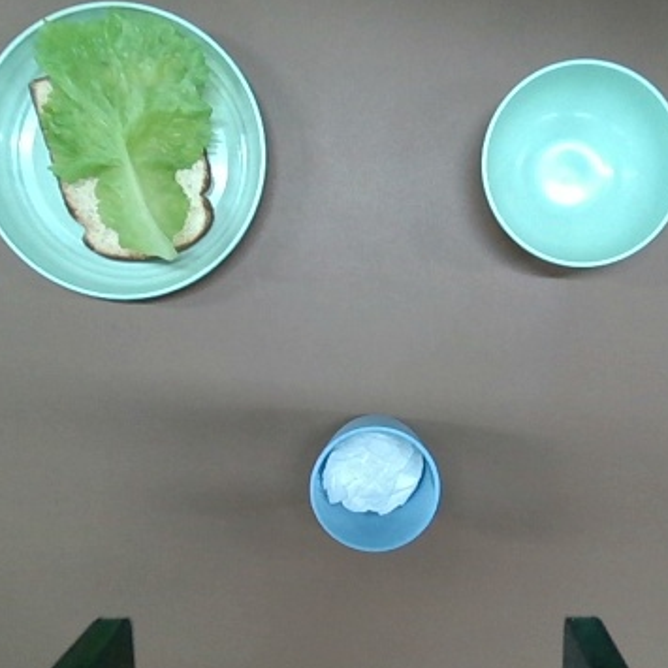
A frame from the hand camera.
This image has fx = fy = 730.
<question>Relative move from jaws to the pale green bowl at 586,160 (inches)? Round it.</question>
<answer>6 to the right, then 7 up, then 15 forward</answer>
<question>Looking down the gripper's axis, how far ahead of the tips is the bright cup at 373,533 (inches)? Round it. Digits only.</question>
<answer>12</answer>
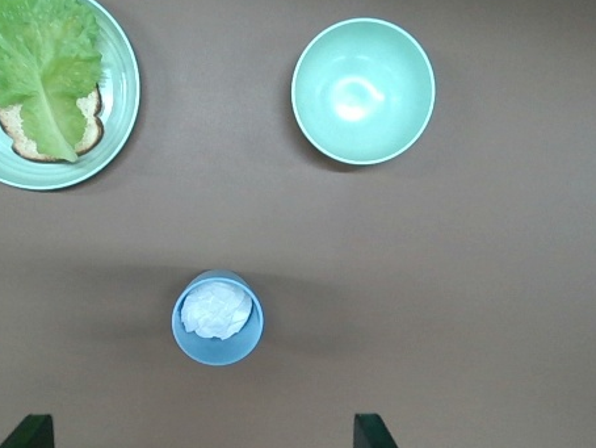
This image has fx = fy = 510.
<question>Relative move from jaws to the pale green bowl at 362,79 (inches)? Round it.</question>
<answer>5 to the right, then 7 up, then 14 forward</answer>
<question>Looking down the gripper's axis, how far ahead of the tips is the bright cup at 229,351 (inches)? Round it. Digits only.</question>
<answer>12</answer>
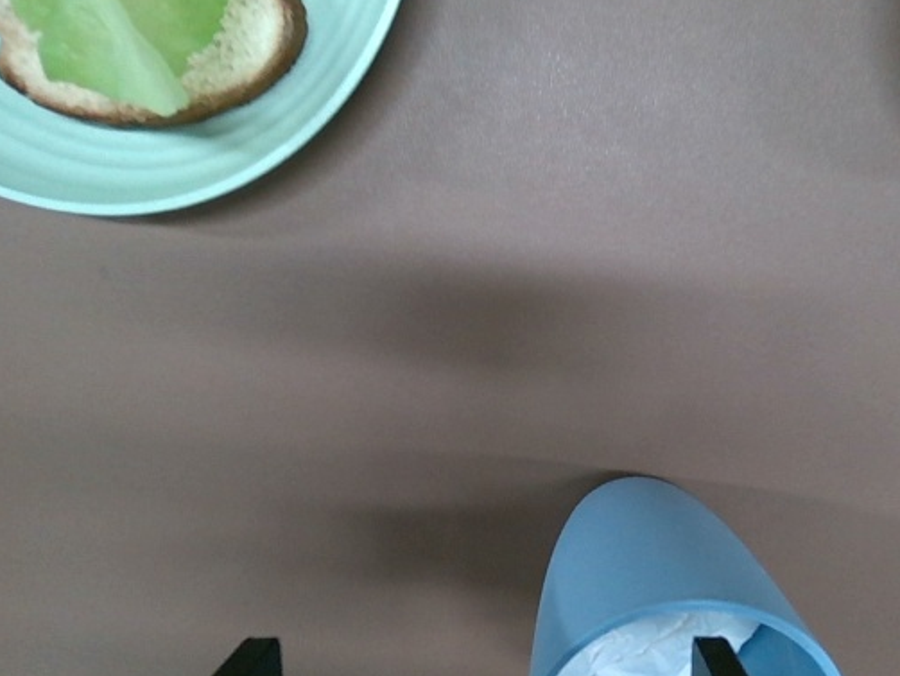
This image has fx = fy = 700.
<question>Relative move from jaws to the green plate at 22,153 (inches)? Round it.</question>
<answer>6 to the left, then 5 up, then 2 forward</answer>
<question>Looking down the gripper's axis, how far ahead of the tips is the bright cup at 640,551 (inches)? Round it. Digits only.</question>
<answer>1</answer>
